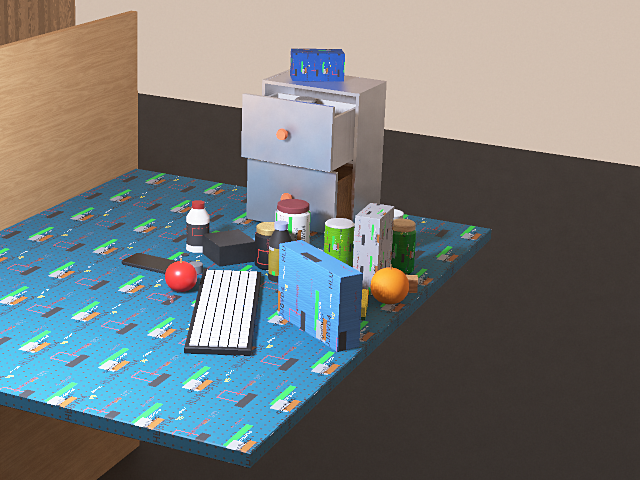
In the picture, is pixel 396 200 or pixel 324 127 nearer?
pixel 324 127

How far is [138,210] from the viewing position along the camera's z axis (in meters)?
3.517

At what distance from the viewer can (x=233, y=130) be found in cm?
770.8

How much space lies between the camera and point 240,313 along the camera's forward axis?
284.9 centimetres

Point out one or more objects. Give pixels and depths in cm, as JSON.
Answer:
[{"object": "bottle", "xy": [196, 226], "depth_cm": 321.5}]

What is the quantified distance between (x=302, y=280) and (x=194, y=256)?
1.618ft

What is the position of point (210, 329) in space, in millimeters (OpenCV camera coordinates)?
(-218, 178, 2763)

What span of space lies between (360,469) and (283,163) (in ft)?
3.792

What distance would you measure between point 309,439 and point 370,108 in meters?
1.264

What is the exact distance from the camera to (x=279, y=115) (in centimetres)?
329.7

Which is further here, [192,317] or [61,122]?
[61,122]

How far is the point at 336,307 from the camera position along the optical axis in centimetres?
269.9

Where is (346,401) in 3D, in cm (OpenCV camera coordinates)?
(8.6, 52.4, 450.5)

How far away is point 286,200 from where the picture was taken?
10.641ft

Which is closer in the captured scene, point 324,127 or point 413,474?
point 324,127

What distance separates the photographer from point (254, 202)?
11.271 ft

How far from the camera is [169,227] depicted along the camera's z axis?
3.400m

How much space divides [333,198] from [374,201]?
8.98 inches
